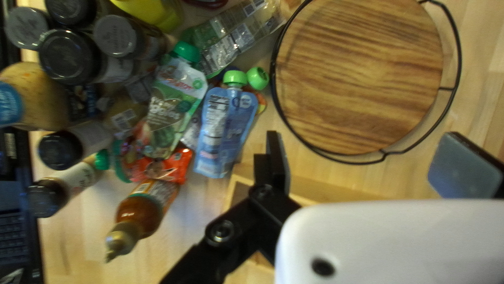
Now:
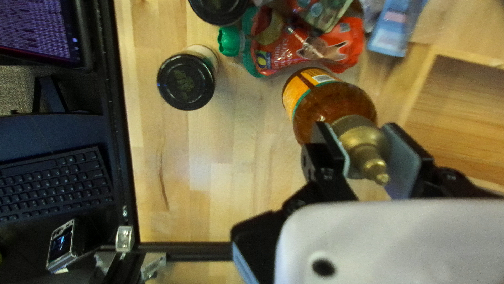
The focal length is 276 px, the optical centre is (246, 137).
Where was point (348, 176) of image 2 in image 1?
moved
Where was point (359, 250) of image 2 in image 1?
on the gripper
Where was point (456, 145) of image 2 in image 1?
hidden
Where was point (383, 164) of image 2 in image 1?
moved
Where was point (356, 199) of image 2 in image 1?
on the gripper
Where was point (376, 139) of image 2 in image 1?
moved
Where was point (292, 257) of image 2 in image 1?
on the gripper
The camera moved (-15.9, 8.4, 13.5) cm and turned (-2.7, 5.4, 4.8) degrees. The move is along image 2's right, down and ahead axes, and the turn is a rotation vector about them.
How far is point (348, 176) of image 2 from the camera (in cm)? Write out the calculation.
Same point in image 1: it moved, so can't triangulate
Estimated depth ~ 14.7 cm
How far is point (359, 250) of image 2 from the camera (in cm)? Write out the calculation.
Same point in image 1: it moves with the camera, so can't triangulate
Estimated depth ~ 7.3 cm
